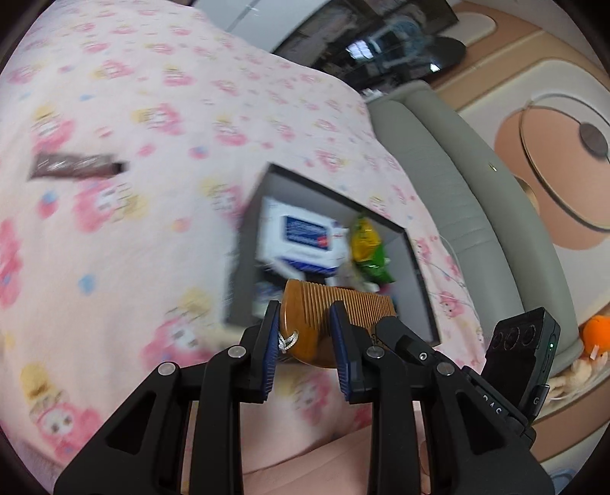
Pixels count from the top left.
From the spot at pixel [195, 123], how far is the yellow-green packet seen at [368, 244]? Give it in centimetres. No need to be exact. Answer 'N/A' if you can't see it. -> 37 cm
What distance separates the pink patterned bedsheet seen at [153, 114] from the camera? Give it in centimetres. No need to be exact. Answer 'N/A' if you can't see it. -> 28 cm
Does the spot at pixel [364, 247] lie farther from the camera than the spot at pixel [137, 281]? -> yes
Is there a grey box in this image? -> yes
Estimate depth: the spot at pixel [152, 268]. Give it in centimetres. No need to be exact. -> 21 cm
